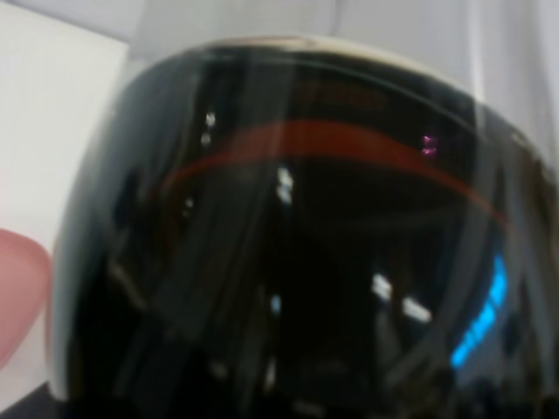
So how far away from us is the surface at x=75, y=95 in this picture? ~573 mm.
So how far away from us is the surface at x=17, y=267 in this picture? ~434 mm.
So how far away from us is the surface at x=40, y=96 in this picture? ~563 mm.
So how far away from us is the surface at x=77, y=19 in this picture? ~659 mm.
So how far away from us is the surface at x=73, y=135 in this picture? ~534 mm.
So how far away from us is the surface at x=123, y=55 in this picture? ~636 mm.
